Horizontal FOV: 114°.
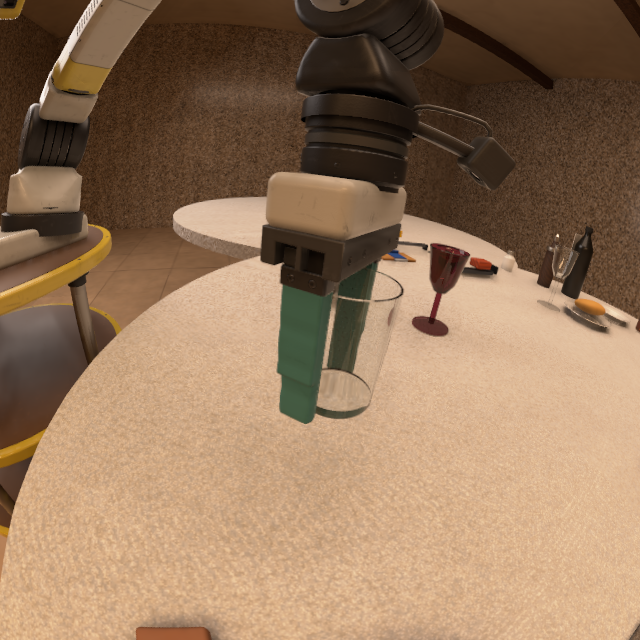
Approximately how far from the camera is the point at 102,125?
3537mm

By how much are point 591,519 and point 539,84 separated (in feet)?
19.019

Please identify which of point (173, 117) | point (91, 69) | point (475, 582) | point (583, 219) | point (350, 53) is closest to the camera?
point (350, 53)

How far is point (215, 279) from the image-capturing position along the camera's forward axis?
701 mm

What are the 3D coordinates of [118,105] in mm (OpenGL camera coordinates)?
(-3085, 3284, -3482)

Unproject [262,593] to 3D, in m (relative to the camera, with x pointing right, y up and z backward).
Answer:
(-0.042, -0.198, -0.172)

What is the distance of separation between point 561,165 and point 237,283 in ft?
16.891

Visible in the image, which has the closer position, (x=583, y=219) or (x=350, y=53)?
(x=350, y=53)

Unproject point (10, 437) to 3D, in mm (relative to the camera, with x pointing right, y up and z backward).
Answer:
(-478, -182, -309)

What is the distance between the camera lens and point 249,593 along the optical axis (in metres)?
0.170

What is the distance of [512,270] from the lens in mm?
1246

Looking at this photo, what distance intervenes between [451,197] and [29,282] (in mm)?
6906

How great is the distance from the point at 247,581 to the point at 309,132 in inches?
11.92

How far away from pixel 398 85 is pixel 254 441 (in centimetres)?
32.2

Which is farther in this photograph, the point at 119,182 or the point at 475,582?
the point at 119,182

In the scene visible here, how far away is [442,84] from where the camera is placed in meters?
4.744

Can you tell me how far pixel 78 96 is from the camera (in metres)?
0.304

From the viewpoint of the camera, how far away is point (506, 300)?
0.842m

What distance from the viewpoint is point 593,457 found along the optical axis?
30.1 centimetres

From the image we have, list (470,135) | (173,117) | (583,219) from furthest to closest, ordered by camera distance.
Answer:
(470,135) > (173,117) > (583,219)

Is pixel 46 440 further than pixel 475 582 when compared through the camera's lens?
Yes

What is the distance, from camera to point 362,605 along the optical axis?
6.66 inches

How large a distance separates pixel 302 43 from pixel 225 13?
137.7cm
